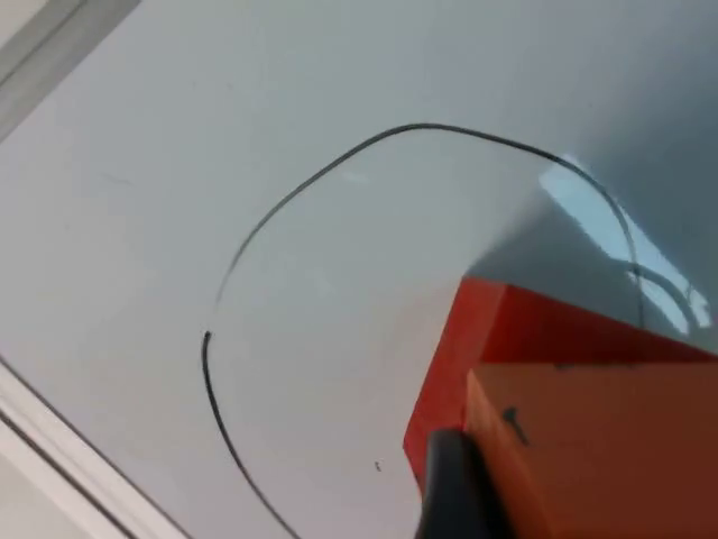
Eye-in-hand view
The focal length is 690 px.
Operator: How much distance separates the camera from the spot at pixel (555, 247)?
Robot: 19.8 cm
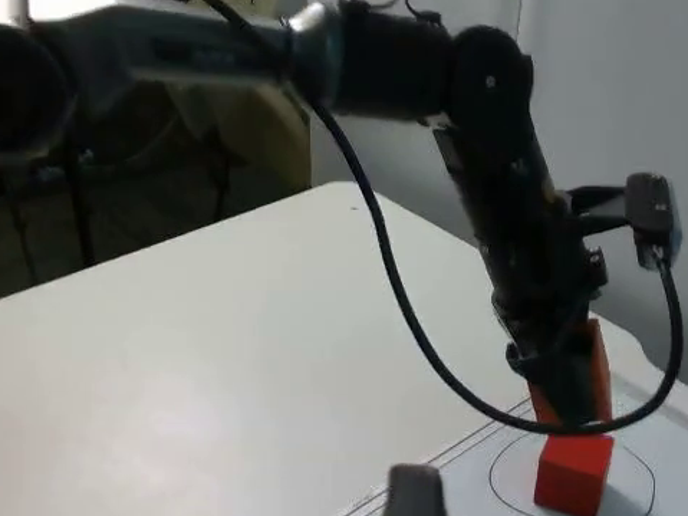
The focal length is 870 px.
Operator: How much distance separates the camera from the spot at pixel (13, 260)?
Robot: 256.5 cm
